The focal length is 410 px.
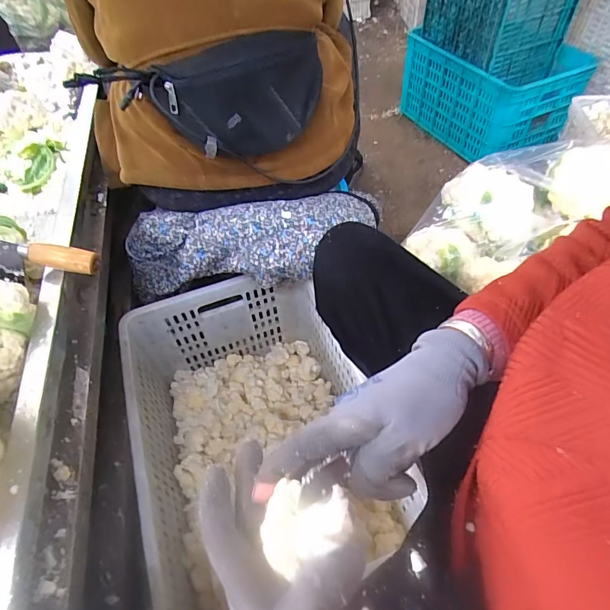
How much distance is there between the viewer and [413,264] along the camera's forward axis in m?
0.50

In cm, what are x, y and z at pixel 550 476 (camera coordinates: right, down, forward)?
(10.6, 7.4, 17.9)

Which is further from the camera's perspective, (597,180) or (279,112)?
(597,180)

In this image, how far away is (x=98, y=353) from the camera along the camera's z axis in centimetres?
58.3

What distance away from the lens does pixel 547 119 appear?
1299mm

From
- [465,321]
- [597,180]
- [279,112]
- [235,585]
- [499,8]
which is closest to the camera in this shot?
[235,585]

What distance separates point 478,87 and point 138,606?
1484mm

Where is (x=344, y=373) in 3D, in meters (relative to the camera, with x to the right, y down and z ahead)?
(0.068, 0.116, 0.708)

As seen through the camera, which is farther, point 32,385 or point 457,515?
point 32,385

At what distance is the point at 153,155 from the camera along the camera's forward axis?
0.65 metres

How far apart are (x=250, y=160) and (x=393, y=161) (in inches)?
35.78

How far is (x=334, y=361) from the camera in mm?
753

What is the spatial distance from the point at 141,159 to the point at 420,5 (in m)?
2.23

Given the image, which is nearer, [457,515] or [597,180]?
[457,515]

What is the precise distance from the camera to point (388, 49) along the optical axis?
2.11m

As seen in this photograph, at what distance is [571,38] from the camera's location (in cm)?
125.9

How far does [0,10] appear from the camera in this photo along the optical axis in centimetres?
166.3

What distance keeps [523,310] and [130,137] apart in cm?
60.8

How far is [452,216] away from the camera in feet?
2.34

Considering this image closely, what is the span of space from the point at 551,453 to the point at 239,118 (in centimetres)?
56.1

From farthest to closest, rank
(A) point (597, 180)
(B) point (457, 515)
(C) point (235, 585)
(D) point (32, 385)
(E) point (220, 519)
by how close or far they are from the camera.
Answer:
(A) point (597, 180), (D) point (32, 385), (B) point (457, 515), (E) point (220, 519), (C) point (235, 585)

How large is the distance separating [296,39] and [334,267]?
34.1cm

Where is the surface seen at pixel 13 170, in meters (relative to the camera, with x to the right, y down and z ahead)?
(-0.567, -0.262, 0.805)
